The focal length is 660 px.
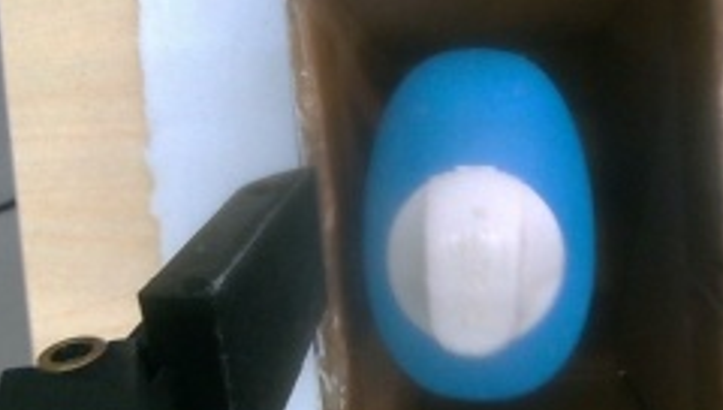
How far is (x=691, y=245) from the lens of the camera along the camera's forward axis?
0.537 feet

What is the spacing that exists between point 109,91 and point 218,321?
319mm

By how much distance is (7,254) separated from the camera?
113.1cm

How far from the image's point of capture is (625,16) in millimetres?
212

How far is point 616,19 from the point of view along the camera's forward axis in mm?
225

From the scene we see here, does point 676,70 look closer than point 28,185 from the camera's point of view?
Yes

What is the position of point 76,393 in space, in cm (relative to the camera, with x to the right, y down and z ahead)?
(-2.6, 1.8, 6.7)

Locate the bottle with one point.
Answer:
[480, 230]

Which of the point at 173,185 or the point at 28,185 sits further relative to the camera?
the point at 28,185

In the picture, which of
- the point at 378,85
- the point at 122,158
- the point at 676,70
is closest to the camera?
the point at 676,70

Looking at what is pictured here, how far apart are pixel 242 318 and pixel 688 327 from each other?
0.457ft

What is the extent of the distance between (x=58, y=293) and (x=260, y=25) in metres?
0.18

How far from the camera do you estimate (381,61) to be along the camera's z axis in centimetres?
23.2

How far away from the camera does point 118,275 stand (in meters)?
0.36

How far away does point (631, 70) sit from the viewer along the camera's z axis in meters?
0.21

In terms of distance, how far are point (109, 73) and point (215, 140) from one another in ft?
0.24

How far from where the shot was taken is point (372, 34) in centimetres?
21.5

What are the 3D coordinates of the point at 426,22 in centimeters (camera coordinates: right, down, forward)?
(2.1, -5.9, 21.0)
